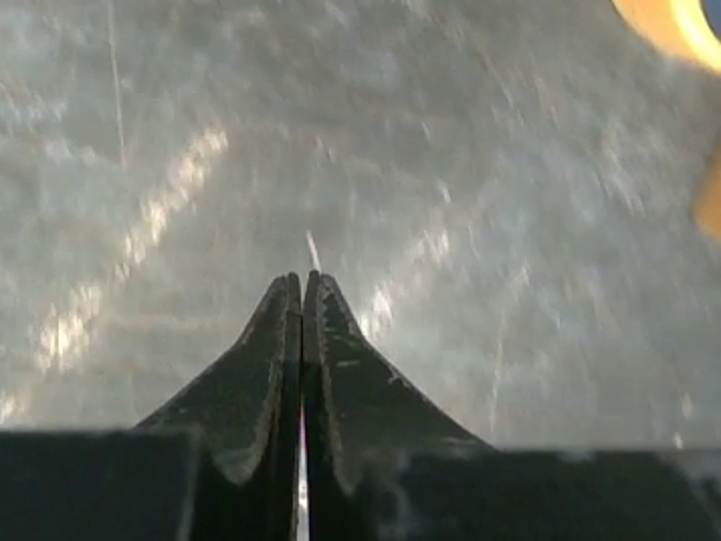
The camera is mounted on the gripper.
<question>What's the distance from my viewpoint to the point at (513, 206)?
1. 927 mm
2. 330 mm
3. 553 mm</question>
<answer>2.</answer>
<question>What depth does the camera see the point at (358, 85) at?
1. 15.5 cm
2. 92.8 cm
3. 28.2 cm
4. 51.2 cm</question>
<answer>3.</answer>
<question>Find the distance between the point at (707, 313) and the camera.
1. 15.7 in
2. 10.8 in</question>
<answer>1.</answer>
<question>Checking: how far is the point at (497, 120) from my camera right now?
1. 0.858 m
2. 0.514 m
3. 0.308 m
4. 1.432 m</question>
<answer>3.</answer>
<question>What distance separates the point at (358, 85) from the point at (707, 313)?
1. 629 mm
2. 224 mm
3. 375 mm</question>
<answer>2.</answer>
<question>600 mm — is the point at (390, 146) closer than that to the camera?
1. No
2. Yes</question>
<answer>2.</answer>
